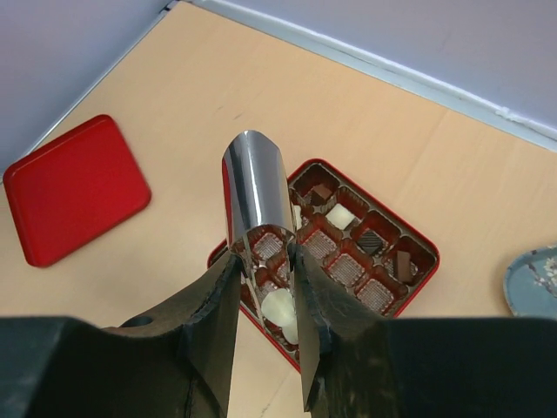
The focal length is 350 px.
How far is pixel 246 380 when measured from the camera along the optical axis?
369 millimetres

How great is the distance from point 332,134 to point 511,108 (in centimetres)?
24.6

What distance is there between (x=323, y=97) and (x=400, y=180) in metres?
0.167

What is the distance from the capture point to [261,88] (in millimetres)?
516

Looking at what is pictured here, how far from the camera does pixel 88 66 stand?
591 millimetres

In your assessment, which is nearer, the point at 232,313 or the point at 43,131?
the point at 232,313

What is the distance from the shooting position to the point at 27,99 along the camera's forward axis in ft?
1.770

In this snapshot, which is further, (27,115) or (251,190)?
(27,115)

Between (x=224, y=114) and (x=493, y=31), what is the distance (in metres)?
0.356

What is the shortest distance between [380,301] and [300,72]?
34.9cm

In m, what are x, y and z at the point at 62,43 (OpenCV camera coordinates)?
(-0.350, -0.268, 0.545)

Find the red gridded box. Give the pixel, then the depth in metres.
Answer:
(383, 210), 0.368 metres

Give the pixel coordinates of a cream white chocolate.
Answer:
(280,306)

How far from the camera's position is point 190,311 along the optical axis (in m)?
0.081

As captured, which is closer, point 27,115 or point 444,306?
point 444,306

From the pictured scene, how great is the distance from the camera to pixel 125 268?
17.09 inches

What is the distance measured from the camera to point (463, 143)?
0.446m

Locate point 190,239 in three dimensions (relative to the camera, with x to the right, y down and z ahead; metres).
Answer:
(-0.115, 0.036, 0.439)

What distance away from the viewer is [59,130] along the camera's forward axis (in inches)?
21.05
